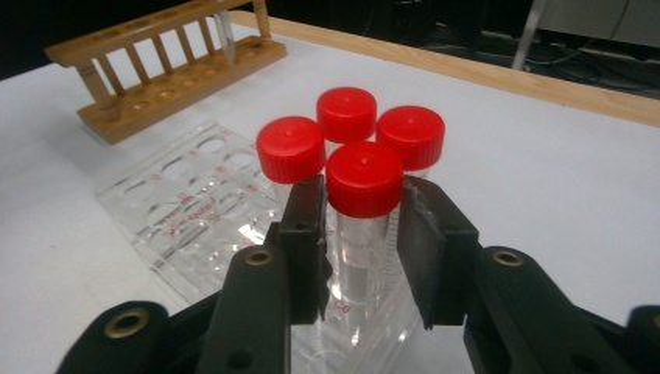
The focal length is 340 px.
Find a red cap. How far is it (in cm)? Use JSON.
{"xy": [363, 169], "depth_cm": 7.6}
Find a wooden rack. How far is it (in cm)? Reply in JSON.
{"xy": [126, 109], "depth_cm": 34.1}
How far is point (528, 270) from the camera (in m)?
0.065
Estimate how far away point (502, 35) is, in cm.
196.0
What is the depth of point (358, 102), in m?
0.106
